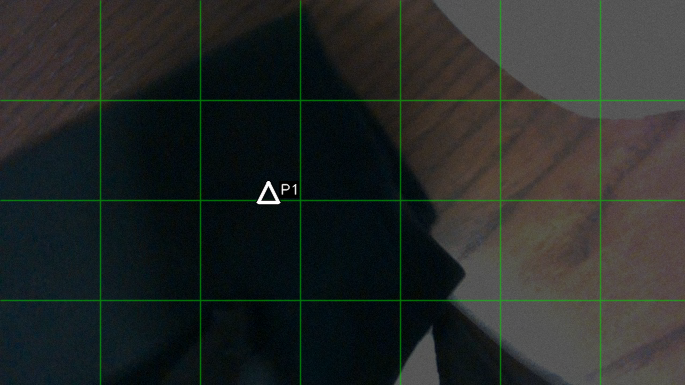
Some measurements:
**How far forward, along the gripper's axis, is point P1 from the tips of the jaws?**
approximately 11mm

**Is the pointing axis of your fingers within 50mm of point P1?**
yes

